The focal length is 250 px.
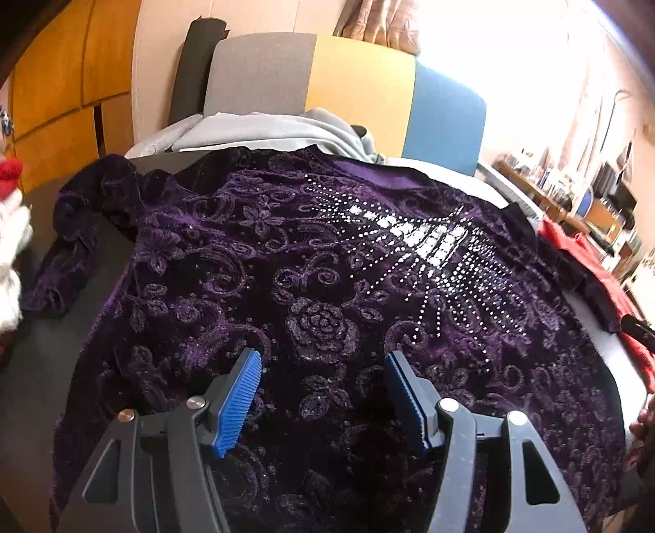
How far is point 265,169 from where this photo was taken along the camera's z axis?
28.5cm

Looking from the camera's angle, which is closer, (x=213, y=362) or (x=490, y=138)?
(x=213, y=362)

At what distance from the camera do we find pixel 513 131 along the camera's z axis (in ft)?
3.080

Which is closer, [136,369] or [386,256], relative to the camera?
[136,369]

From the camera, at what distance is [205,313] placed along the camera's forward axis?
140mm

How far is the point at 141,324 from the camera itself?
123 mm

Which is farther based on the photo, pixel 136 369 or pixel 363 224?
pixel 363 224

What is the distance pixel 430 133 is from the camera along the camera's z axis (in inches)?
30.84

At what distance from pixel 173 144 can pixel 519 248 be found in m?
0.810

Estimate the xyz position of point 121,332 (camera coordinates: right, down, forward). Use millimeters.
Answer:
(-122, 29, 117)

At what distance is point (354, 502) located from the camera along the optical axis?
8.4cm

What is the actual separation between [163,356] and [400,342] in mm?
138

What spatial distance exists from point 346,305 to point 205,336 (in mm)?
87

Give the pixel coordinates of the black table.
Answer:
(37, 377)

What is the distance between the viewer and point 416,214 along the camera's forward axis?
0.877 ft

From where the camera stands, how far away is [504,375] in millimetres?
138

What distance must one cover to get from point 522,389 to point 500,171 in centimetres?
151.5

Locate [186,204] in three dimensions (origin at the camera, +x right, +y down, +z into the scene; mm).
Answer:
(-126, -75, 202)
